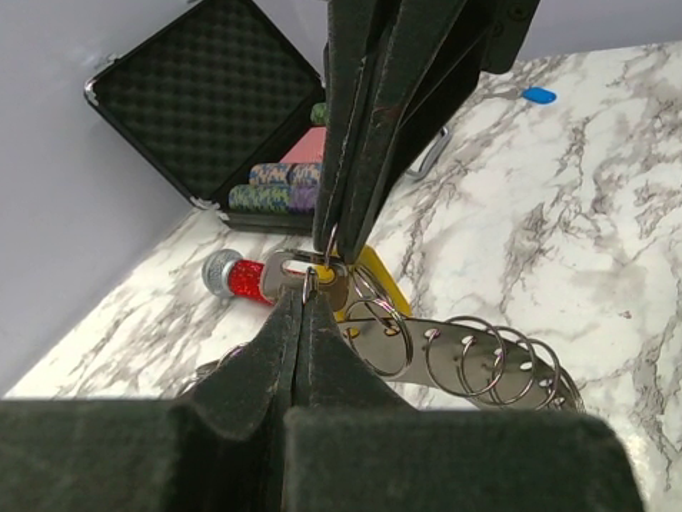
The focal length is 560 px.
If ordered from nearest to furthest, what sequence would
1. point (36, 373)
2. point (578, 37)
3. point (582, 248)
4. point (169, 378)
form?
point (582, 248) < point (169, 378) < point (36, 373) < point (578, 37)

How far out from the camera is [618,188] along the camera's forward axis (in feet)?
1.641

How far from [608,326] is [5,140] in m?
0.643

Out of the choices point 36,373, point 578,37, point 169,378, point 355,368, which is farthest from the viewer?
point 578,37

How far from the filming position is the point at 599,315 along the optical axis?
16.18 inches

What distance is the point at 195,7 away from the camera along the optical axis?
0.754m

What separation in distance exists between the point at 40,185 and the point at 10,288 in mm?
127

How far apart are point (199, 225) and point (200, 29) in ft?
0.884

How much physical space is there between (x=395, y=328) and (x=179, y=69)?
0.663 metres

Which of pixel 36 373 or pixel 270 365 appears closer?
pixel 270 365

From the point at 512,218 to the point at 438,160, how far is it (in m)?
0.151

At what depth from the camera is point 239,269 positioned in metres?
0.570

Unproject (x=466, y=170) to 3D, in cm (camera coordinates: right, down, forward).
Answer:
(13.7, -9.3, 61.2)

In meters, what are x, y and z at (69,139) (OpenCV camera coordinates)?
(-0.338, -0.145, 0.681)

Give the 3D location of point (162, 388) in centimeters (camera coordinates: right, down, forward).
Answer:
(-17.5, 12.9, 54.7)

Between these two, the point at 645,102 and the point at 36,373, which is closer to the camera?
the point at 645,102

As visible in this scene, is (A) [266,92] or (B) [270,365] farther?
(A) [266,92]

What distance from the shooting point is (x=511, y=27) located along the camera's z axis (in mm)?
164

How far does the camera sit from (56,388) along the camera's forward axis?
2.021ft

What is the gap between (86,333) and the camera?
0.676 metres

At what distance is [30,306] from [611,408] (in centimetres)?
63.3

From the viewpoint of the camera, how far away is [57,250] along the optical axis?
0.688 meters

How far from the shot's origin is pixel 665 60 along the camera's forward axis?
618 millimetres
